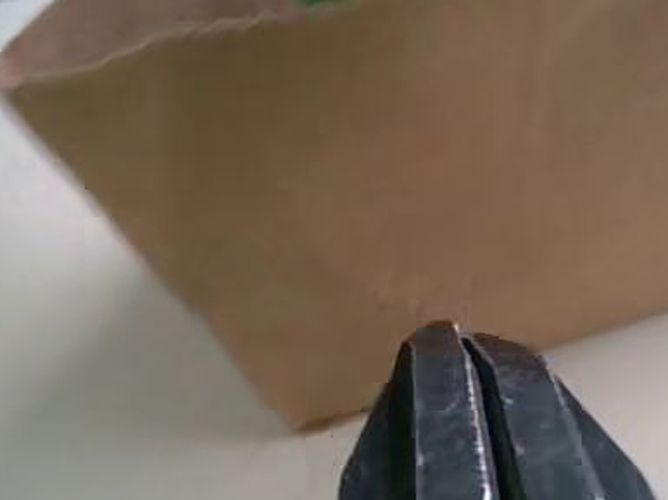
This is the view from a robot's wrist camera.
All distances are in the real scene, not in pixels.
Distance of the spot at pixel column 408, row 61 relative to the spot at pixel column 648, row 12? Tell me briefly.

3.8 centimetres

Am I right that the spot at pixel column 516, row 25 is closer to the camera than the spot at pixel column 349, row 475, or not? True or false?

False

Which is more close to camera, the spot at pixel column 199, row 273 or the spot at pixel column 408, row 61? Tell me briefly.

It's the spot at pixel column 408, row 61.

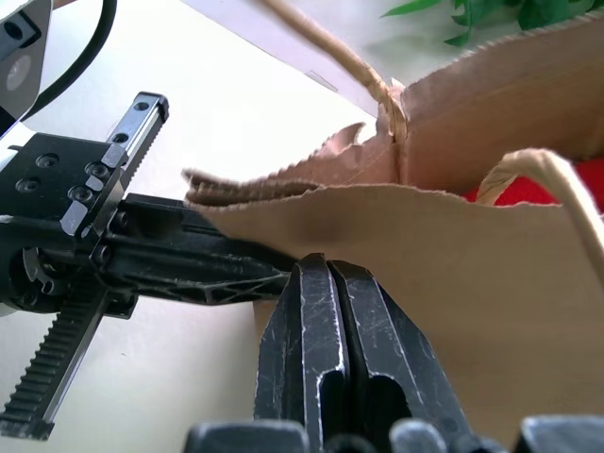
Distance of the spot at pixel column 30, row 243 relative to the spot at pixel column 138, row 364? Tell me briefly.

10.2 centimetres

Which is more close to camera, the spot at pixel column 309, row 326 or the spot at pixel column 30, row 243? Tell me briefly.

It's the spot at pixel column 309, row 326.

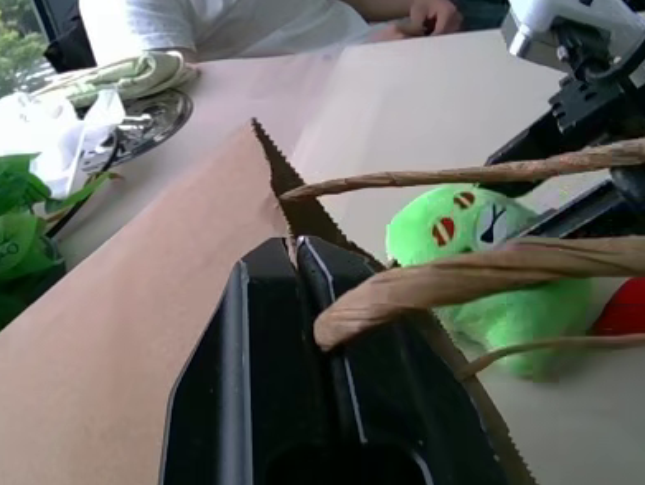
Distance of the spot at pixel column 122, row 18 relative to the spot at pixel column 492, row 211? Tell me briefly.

70.0 centimetres

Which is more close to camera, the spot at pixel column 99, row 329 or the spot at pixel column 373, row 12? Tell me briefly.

It's the spot at pixel column 99, row 329.

